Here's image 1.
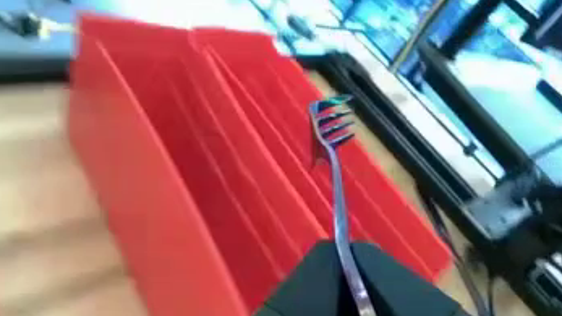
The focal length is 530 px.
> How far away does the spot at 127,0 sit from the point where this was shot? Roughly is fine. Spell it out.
Two hundred sixty-six centimetres
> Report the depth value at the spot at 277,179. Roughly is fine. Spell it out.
Thirty-eight centimetres
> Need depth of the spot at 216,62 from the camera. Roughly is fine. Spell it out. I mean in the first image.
Forty-six centimetres
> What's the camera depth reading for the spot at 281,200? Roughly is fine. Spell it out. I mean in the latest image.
Thirty-eight centimetres
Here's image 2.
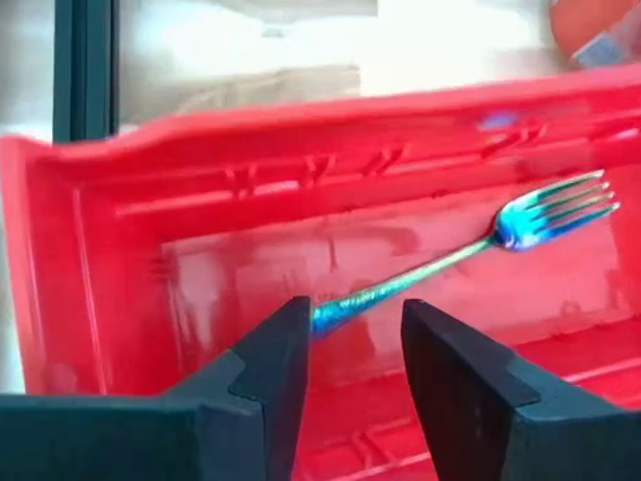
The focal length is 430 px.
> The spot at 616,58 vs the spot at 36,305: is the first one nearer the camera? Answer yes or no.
No
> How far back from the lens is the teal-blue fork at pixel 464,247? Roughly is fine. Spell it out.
Twenty-one centimetres
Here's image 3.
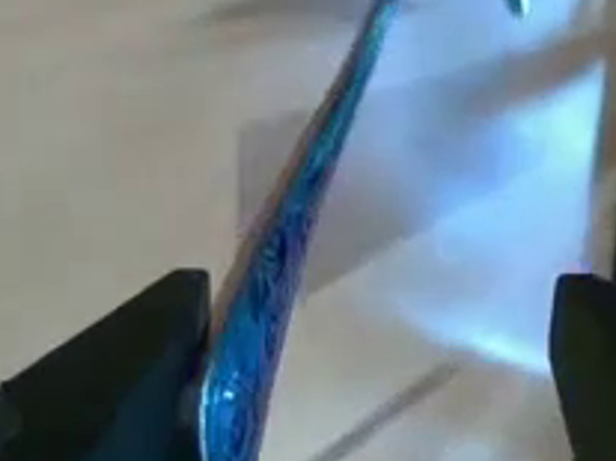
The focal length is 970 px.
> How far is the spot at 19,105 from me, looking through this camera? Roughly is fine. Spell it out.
Fourteen centimetres
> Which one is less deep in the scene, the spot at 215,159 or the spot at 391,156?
The spot at 215,159
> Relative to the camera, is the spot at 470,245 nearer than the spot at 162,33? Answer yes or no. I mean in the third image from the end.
No
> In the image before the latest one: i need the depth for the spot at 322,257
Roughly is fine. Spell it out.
Twenty centimetres
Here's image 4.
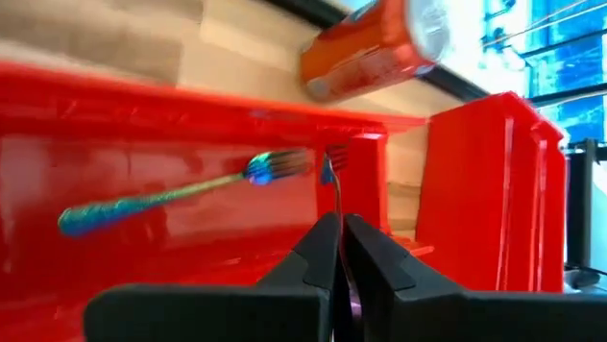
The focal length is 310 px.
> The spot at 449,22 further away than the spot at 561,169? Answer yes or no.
No
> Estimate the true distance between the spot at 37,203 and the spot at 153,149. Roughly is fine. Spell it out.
Seven centimetres
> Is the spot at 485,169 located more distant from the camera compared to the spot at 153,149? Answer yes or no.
Yes
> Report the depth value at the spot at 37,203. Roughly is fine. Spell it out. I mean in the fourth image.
Eighteen centimetres
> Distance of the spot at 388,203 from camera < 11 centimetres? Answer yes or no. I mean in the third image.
No
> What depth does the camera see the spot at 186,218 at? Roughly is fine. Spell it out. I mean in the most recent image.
Twenty-three centimetres
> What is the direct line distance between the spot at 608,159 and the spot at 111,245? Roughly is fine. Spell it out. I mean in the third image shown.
Thirty-five centimetres
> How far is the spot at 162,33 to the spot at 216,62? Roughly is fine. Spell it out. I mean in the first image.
Five centimetres
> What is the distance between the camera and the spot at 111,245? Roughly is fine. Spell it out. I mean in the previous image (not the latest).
Sixteen centimetres
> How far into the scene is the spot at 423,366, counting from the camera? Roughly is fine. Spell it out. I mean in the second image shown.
Nine centimetres
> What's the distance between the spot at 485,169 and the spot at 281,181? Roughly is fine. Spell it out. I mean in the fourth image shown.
Twenty-three centimetres
